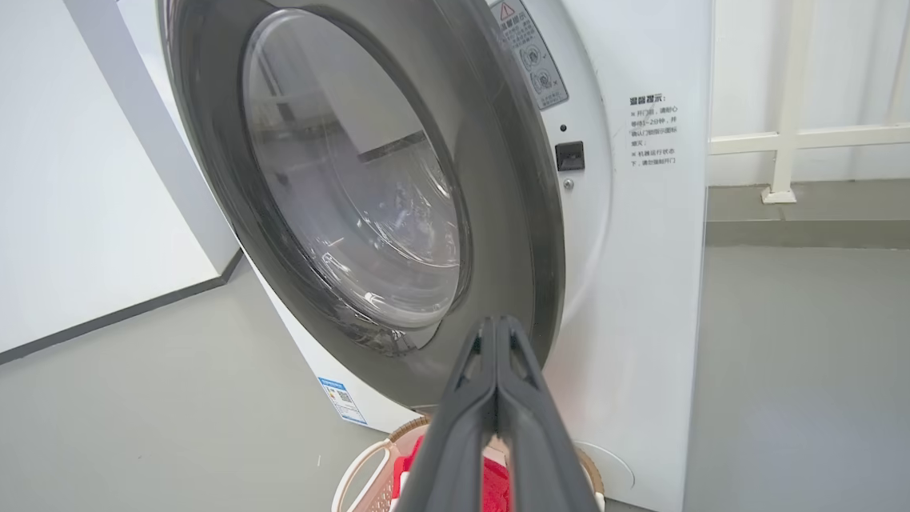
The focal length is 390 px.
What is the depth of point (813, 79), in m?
0.854
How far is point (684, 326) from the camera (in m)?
0.317
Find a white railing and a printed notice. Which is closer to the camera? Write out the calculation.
White railing: at (791, 138), depth ≈ 88.9 cm
Printed notice: at (652, 110), depth ≈ 25.2 cm
Comparison: 25.2 < 88.9
Closer to the camera: printed notice
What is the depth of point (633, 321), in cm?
33.6
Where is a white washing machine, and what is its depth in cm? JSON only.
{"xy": [385, 142], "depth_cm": 40.4}
